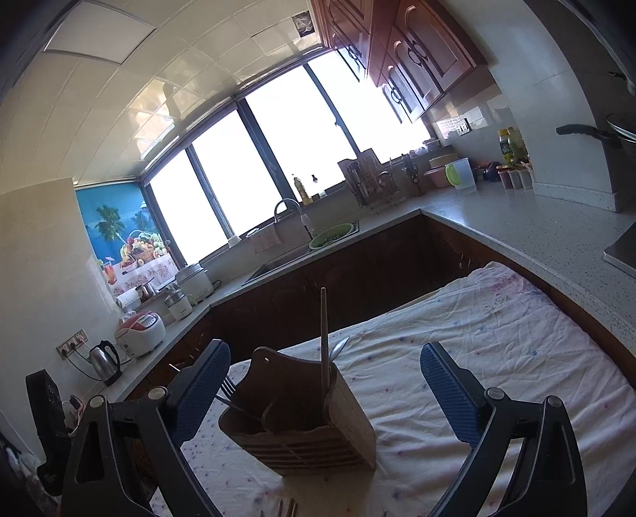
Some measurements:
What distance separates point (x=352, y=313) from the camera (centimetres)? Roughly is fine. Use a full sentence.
Point (x=352, y=313) is at a depth of 140 cm.
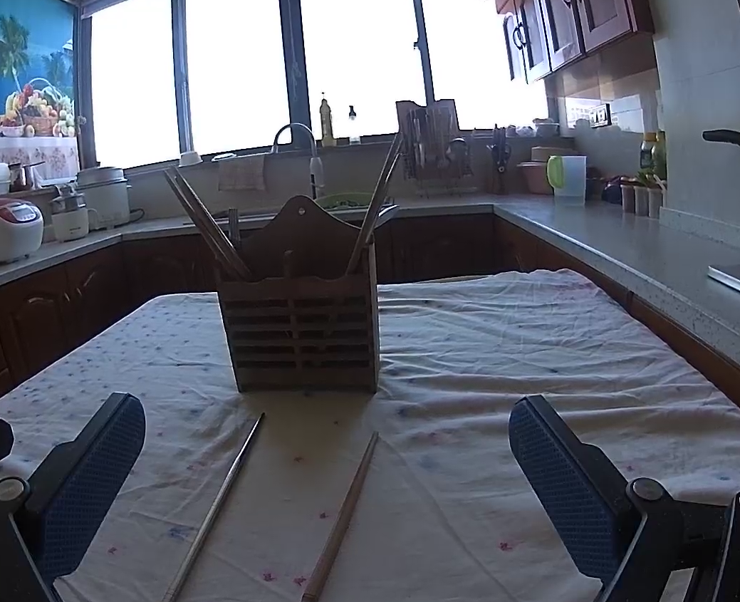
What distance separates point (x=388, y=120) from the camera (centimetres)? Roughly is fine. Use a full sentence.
Point (x=388, y=120) is at a depth of 204 cm.
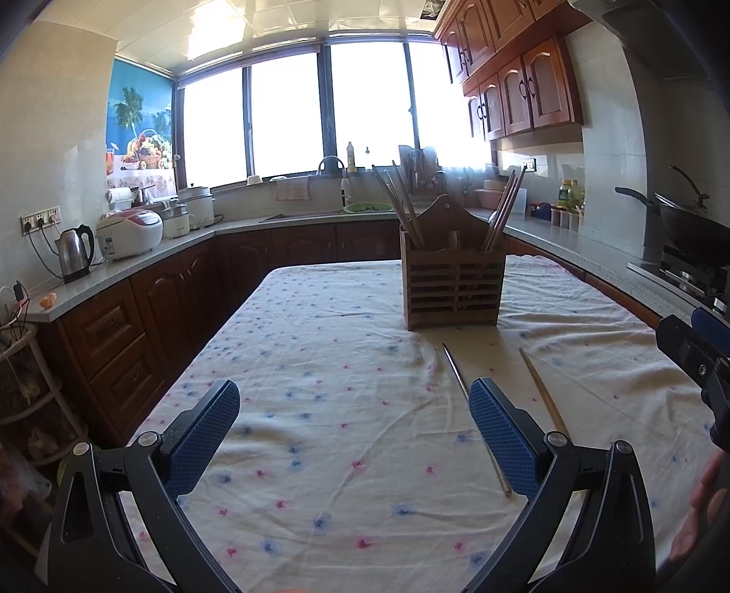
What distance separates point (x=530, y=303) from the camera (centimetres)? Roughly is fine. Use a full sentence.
Point (x=530, y=303) is at a depth of 44 cm.
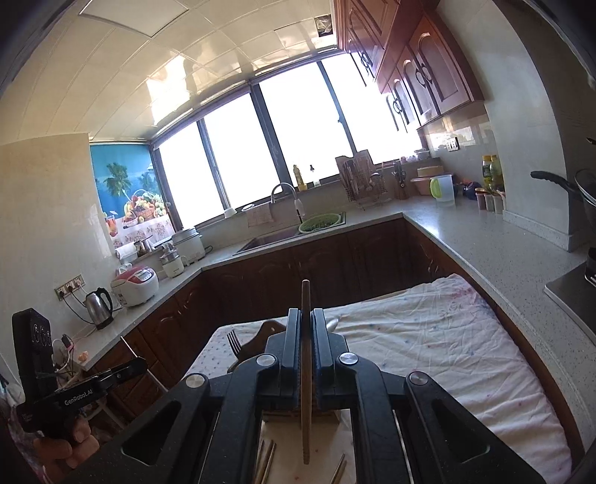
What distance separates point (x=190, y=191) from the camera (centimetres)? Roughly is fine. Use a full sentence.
Point (x=190, y=191) is at a depth of 218 cm.
